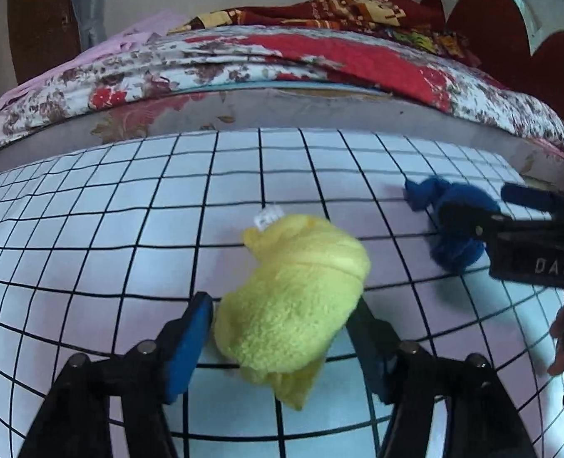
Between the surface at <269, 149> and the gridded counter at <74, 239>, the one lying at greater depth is the surface at <269, 149>.
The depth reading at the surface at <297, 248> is 4.1 inches.
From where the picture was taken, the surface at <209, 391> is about 4.0 inches away.
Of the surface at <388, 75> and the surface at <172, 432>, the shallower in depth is the surface at <172, 432>.
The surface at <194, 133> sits 10.2 inches from the camera.
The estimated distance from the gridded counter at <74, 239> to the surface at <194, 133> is 6.7 inches.
